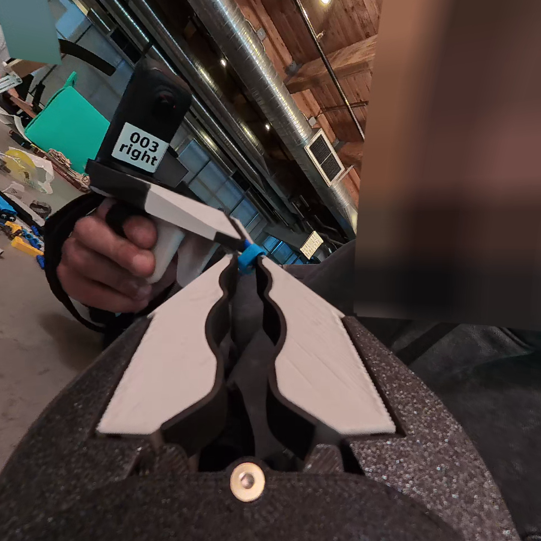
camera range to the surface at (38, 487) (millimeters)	49
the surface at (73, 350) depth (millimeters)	248
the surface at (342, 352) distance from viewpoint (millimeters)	83
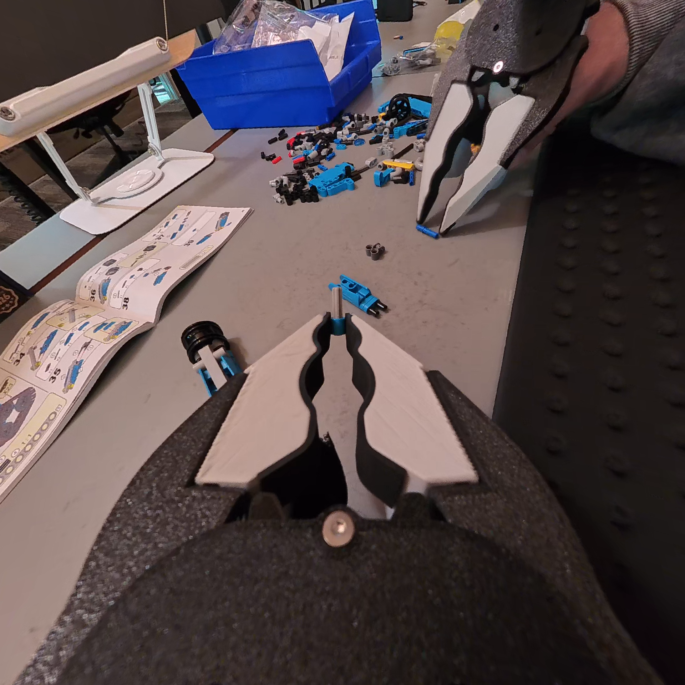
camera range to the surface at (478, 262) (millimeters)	240
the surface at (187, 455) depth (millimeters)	68
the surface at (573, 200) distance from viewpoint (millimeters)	233
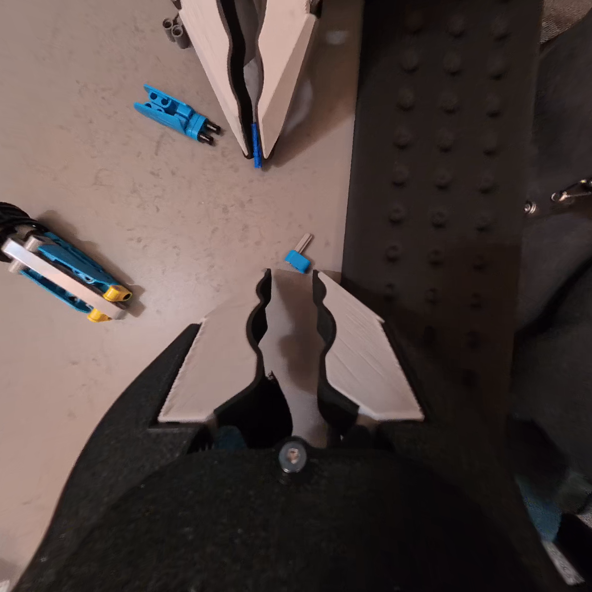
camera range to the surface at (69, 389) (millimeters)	167
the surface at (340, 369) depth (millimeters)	76
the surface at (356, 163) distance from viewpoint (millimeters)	152
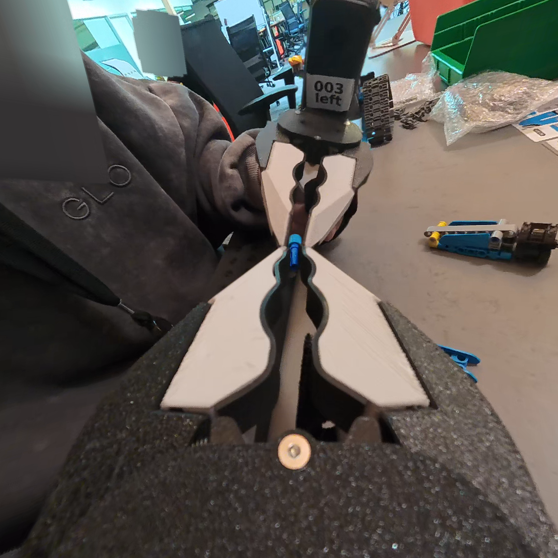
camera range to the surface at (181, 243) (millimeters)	354
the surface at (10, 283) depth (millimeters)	220
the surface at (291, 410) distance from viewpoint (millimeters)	201
